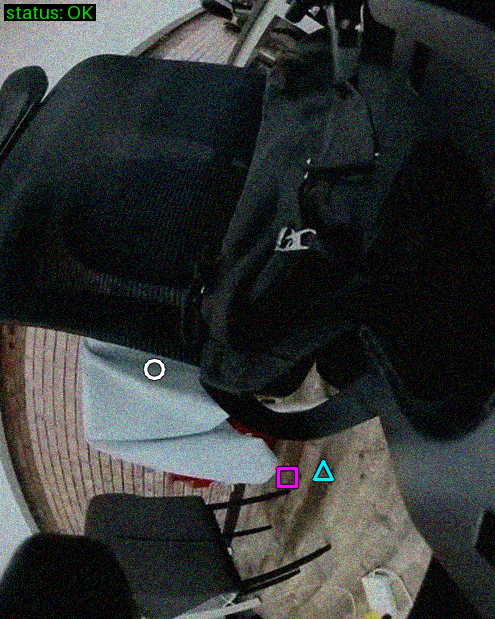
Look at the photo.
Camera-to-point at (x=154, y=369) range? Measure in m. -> ~0.326 m.
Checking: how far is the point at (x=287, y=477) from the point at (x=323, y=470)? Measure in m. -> ~0.253 m.
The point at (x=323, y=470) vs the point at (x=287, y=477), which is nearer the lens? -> The point at (x=323, y=470).
